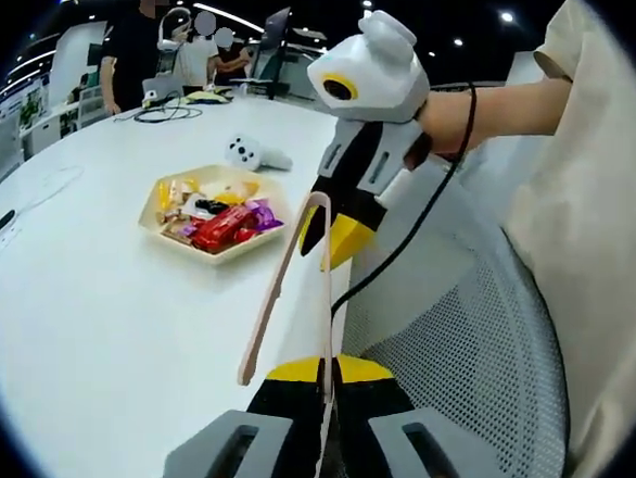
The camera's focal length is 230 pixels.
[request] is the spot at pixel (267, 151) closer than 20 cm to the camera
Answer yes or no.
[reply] No.
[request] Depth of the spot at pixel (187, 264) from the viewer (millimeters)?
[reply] That's 224 mm.
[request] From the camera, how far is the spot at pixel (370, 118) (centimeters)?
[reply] 16.2 cm from the camera.
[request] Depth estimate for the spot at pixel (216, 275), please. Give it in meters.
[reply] Approximately 0.227 m.
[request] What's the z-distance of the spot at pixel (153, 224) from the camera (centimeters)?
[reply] Around 23.6 cm.
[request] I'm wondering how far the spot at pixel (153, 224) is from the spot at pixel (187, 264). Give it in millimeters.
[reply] Estimated: 79 mm.
